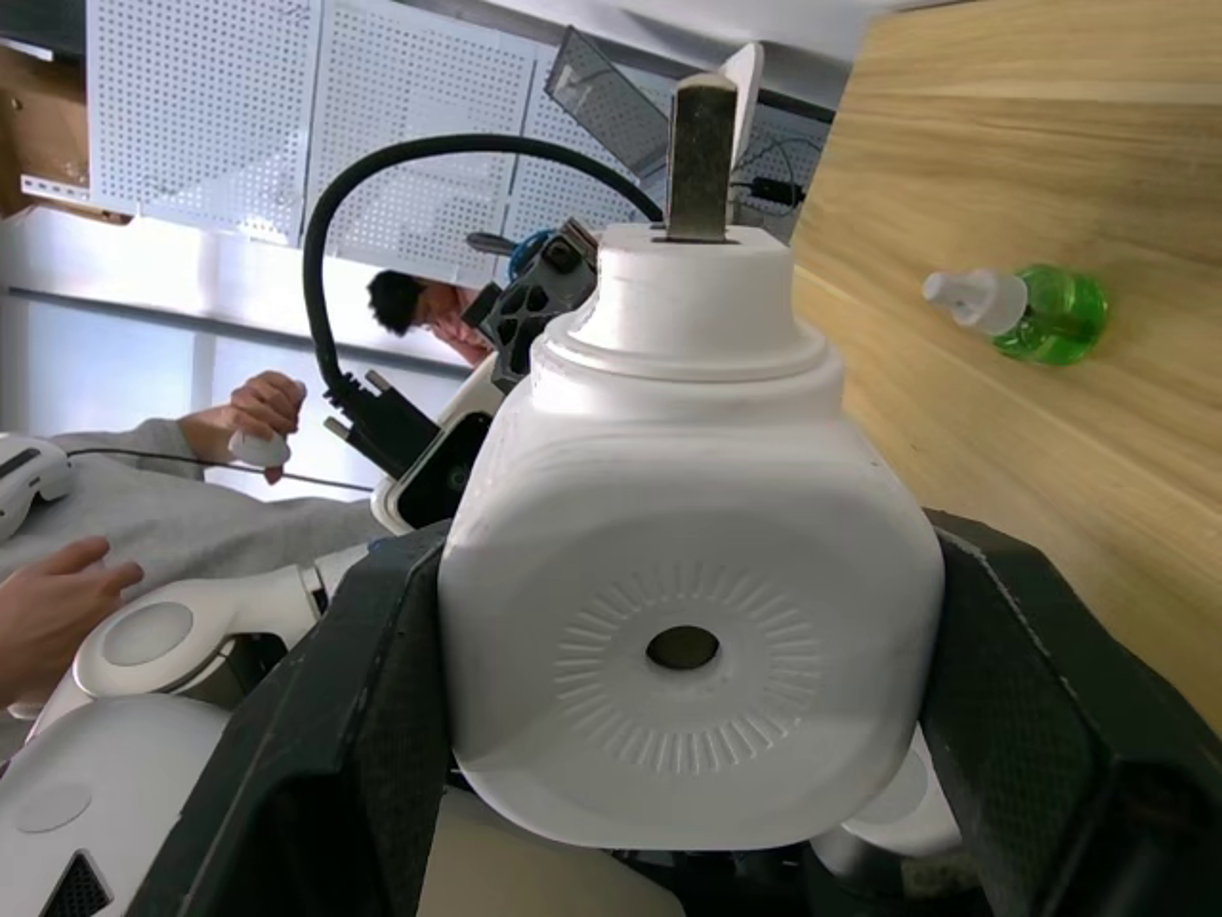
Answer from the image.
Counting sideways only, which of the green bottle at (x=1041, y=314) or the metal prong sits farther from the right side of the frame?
The metal prong.

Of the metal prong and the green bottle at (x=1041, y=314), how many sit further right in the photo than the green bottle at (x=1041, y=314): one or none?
None.

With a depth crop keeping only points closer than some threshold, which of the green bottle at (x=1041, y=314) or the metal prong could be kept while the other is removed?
The metal prong.

